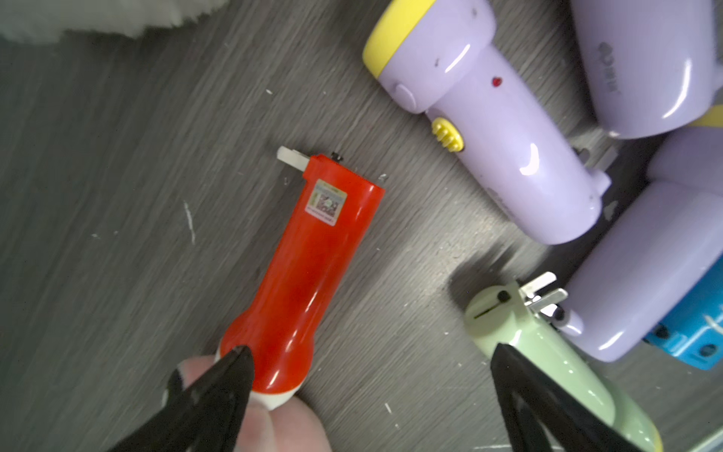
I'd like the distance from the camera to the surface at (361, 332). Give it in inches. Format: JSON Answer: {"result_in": 6.3}
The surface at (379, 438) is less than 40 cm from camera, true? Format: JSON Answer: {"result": true}
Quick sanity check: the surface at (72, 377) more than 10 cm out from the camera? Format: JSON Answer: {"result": true}
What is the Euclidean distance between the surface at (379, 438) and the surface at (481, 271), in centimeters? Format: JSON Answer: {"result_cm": 13.8}
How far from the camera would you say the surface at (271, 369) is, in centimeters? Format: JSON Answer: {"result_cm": 11.7}
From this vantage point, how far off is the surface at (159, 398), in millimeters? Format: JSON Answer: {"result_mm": 172}
